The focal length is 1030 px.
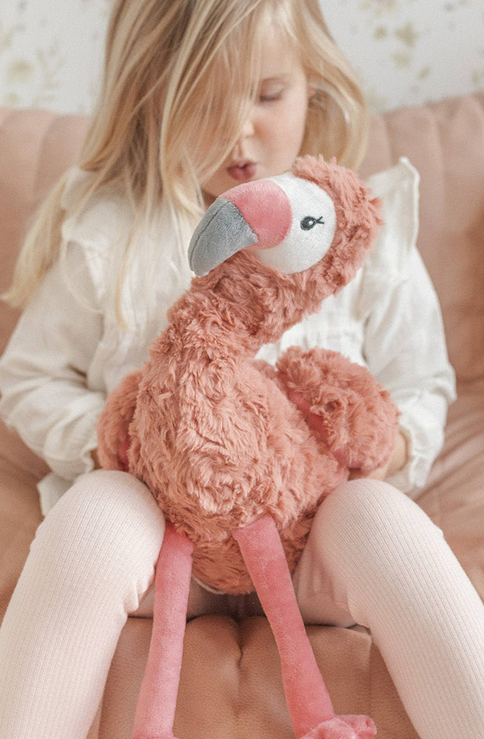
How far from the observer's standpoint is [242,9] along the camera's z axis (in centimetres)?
98

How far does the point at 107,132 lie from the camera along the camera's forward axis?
3.47 ft

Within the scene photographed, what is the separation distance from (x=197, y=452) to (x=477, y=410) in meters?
0.57

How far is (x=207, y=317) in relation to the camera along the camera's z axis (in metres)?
0.78

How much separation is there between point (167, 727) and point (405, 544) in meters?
0.22

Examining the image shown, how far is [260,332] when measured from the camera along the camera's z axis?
799mm

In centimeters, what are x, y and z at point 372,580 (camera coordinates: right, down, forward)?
(10, 16, 77)

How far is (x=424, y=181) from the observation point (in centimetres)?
126

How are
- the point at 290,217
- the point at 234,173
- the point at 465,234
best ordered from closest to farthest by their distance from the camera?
1. the point at 290,217
2. the point at 234,173
3. the point at 465,234

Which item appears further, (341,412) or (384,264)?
(384,264)

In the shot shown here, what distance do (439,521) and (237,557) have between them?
0.28 m

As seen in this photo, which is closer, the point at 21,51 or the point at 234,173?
the point at 234,173

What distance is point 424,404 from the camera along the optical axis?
41.2 inches

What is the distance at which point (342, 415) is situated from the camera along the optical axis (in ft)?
2.68

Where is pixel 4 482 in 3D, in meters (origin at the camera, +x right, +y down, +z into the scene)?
(-0.26, 0.12, 1.13)

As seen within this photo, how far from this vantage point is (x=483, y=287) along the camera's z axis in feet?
4.18

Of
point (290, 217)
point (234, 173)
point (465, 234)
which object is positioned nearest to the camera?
point (290, 217)

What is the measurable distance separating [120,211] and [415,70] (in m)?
0.59

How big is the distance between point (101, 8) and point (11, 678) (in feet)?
3.25

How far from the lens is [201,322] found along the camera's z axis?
783 mm

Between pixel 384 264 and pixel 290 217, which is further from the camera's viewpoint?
pixel 384 264

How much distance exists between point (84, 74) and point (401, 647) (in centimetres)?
98

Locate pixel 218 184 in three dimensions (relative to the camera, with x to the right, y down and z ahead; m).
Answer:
(-0.02, -0.19, 1.04)
